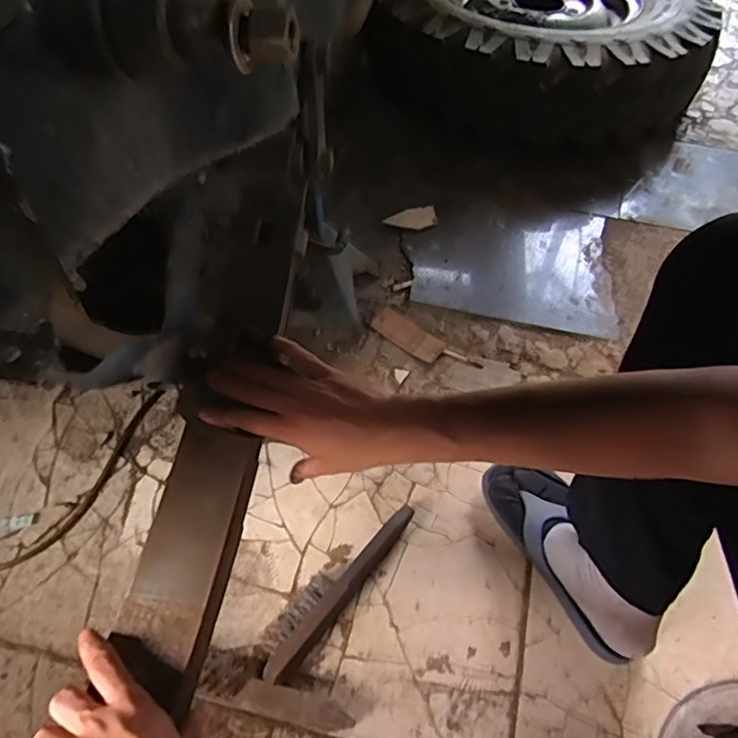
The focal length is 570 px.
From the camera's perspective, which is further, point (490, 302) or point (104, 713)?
point (490, 302)

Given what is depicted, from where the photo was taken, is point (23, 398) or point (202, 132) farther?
point (23, 398)

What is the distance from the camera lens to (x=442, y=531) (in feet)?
2.322

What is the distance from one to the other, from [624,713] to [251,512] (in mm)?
469

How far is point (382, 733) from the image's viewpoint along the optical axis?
0.595 m

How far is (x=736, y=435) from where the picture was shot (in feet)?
1.002

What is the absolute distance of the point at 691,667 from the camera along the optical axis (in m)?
0.595

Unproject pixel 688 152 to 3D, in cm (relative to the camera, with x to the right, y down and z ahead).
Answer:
(63.3, -42.8, 105.8)

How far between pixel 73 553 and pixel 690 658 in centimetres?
69.9

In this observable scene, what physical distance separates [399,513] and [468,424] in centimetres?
33.1

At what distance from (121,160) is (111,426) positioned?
607 millimetres

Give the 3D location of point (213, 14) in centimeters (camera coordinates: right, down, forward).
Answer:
(-5.6, -12.8, 20.1)

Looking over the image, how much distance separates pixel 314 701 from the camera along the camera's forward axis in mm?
601

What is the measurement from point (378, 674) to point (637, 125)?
3.346ft

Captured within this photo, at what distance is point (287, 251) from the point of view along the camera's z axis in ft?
1.819

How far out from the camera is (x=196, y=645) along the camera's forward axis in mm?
429

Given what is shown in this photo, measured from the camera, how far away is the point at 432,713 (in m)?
0.601

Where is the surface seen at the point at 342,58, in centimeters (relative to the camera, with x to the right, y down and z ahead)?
(-4.8, -57.6, 102.3)

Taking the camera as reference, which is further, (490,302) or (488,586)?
(490,302)

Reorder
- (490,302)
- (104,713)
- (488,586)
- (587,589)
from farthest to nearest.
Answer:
1. (490,302)
2. (488,586)
3. (587,589)
4. (104,713)

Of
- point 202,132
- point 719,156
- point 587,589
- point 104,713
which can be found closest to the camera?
point 202,132

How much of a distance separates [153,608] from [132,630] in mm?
18

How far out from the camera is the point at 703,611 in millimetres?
610
